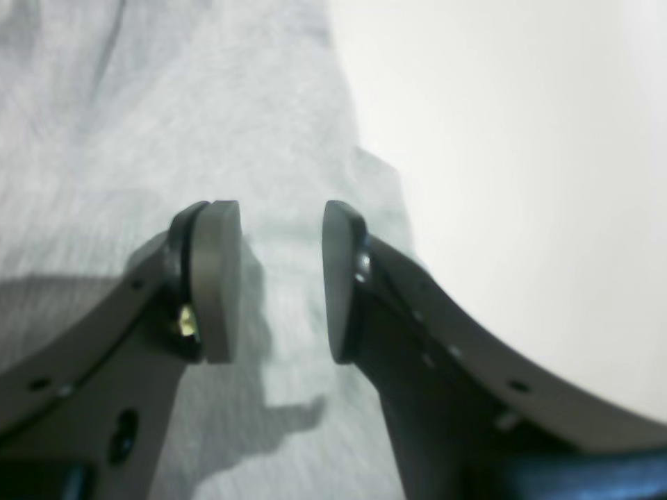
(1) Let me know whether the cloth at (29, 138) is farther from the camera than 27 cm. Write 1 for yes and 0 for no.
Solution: 0
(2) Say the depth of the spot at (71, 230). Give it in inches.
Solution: 5.2 in
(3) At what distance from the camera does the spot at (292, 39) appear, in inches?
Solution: 6.9 in
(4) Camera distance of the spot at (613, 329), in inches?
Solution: 12.9 in
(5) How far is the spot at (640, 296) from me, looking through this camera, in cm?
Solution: 34.8 cm
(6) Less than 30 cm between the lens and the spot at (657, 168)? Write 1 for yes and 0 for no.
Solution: 0
